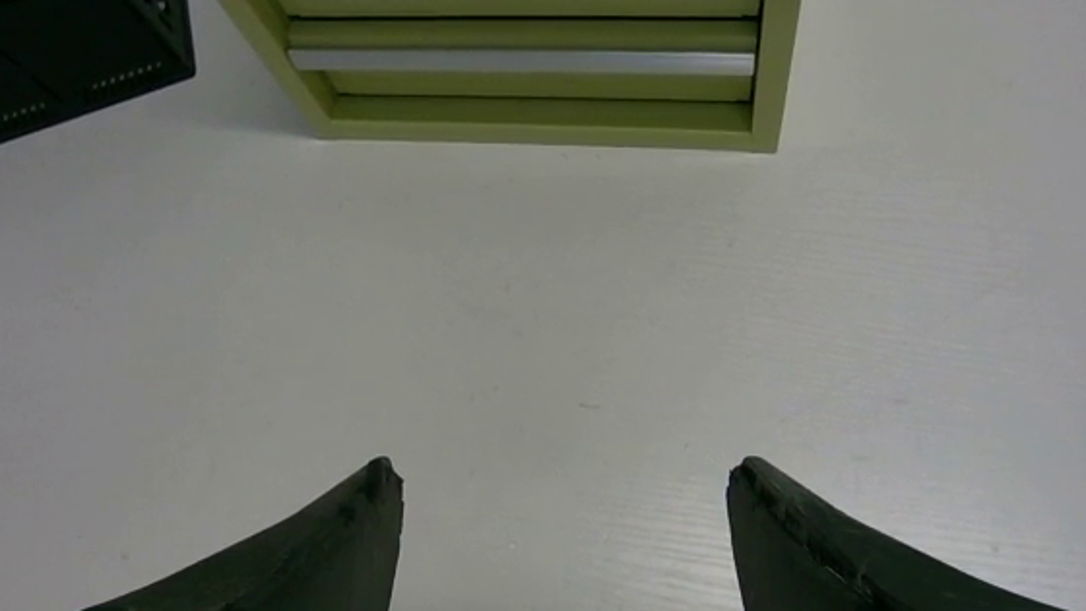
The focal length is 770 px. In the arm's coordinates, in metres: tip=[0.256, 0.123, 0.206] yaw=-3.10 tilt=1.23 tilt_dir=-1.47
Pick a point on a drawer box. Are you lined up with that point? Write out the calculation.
Drawer box: at (524, 20)
Going straight down, the gripper lands at: (645, 579)
Offset right in the picture ≈ -0.038 m
Offset up in the picture ≈ 0.254 m
Picture right, in the arm's axes = (cos(yaw), sin(yaw)) = (cos(-3.10), sin(-3.10)) = (-0.999, -0.042)
Picture up, in the arm's axes = (-sin(yaw), cos(yaw)) = (0.042, -0.999)
Move = offset right * picture right + offset up * picture up = -0.038 * (-0.999, -0.042) + 0.254 * (0.042, -0.999) = (0.049, -0.252) m
New position = tip + move = (0.256, 0.123) + (0.049, -0.252) = (0.305, -0.129) m
Length of the move = sqrt(0.049^2 + (-0.252)^2) = 0.257 m
Lined up (within 0.02 m)? 0.257 >= 0.02, so no
